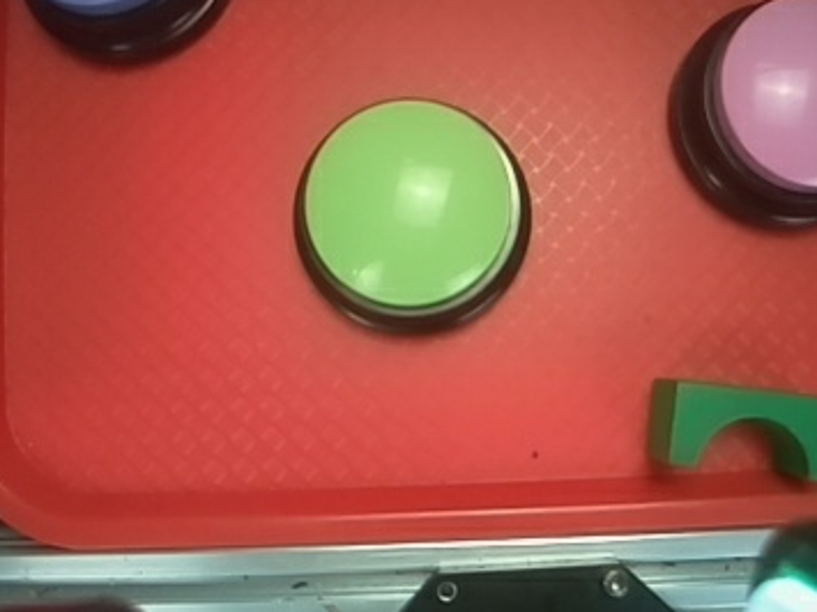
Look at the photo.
Would you be wrong to say the pink button at pixel (811, 95) is in neither the centre nor the right of the picture?
Answer: yes
A cursor meant for the green button at pixel (410, 208) was placed on the pink button at pixel (811, 95) by mistake. Which direction, as seen in this photo, corrects it: left or right?
Answer: left
